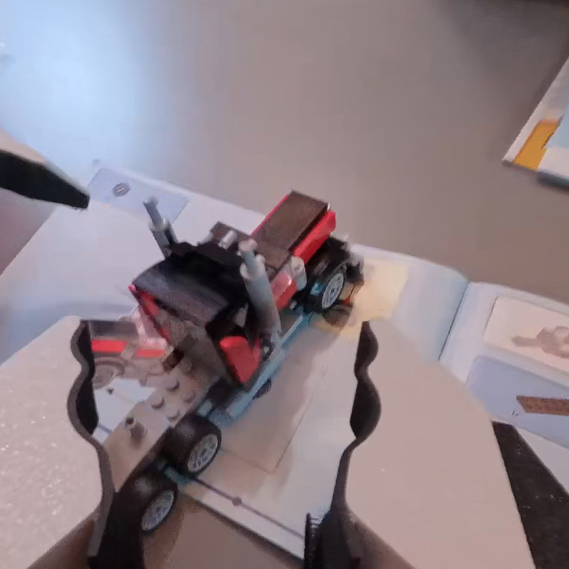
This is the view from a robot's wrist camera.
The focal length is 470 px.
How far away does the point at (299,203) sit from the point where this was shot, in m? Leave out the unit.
0.183
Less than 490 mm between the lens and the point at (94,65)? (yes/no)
Yes.
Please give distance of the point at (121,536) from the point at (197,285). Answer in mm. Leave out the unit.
86
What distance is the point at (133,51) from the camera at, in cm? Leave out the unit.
31.2
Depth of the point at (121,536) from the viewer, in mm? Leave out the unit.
140
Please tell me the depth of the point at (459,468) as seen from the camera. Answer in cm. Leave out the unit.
8.1
